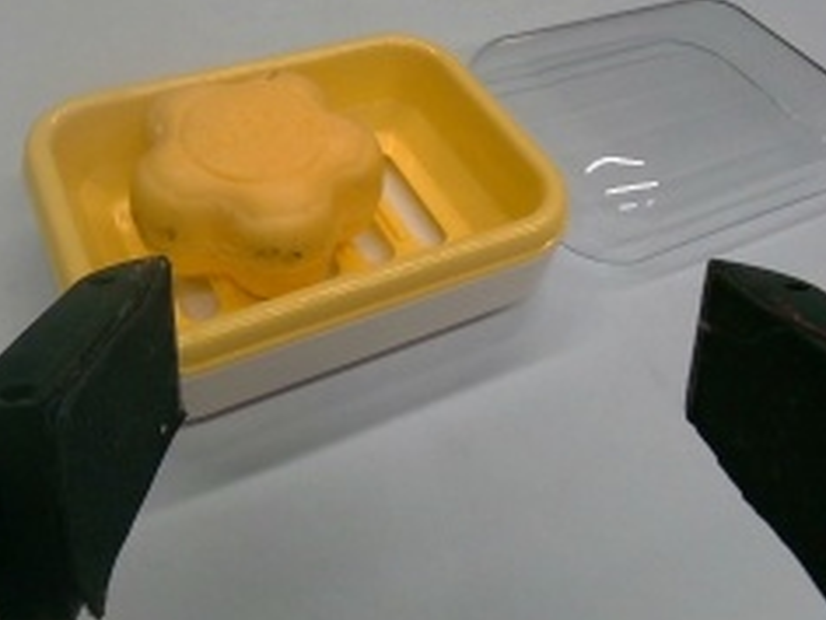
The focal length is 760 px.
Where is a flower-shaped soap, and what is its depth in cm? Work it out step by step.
Location: (253, 190)
Opposite edges: (147, 149), (373, 211)
Size in pixels = √((373 − 147)² + (211 − 149)²) = 234 px
True size ≈ 5.8 cm
Distance from the camera = focal length × true size ÷ size in pixels = 760 × 5.8 ÷ 234 = 18.8 cm
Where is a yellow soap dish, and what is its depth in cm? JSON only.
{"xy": [446, 260], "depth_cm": 18.2}
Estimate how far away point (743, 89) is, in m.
0.305
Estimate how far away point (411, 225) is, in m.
0.228
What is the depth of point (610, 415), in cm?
20.0
